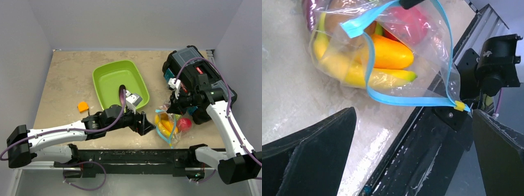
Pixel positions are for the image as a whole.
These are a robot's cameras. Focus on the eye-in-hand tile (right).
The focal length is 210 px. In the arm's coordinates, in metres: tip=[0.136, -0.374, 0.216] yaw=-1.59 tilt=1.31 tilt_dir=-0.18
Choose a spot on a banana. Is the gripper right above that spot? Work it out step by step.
Banana: pixel (355, 75)
Going straight down, the gripper lands at: (344, 143)
Gap right in the image ~ -0.014 m, after correcting for the viewing angle (in raw pixels, the point is right of the landing spot)
Gap up in the image ~ 0.079 m
Image right, in the arm's axes = (cos(yaw), sin(yaw)) = (cos(-1.59), sin(-1.59)) = (-0.019, -1.000)
Image up, in the arm's axes = (-sin(yaw), cos(yaw)) = (1.000, -0.019)
Move = gap right * image right + gap up * image up = -0.014 * (-0.019, -1.000) + 0.079 * (1.000, -0.019) = (0.079, 0.012) m
Goal = tip + move = (0.136, -0.374) + (0.079, 0.012) = (0.215, -0.362) m
Length of the move = sqrt(0.079**2 + 0.012**2) = 0.080 m
Lined up (within 0.02 m)? 0.080 >= 0.02, so no
